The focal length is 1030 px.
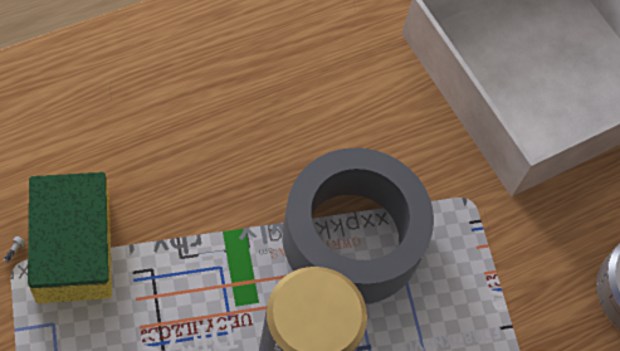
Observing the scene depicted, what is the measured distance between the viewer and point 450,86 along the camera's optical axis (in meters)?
0.88

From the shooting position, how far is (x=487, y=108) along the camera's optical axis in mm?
839

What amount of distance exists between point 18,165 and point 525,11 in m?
0.47

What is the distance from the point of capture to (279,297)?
676 millimetres

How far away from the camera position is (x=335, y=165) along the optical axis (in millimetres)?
806

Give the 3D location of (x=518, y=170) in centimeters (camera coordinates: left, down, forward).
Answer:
(-16.7, -0.4, 83.4)

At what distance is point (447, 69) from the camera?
0.87 metres

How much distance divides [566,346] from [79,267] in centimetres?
37.7

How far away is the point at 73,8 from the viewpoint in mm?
1956

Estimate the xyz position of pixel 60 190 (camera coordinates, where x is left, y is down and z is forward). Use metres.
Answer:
(0.190, 0.012, 0.782)

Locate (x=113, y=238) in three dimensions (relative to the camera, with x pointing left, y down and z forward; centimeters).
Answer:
(15.5, 5.0, 81.3)

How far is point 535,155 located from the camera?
2.888 feet

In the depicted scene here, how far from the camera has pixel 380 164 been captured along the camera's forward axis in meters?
0.81

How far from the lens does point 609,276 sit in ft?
2.65
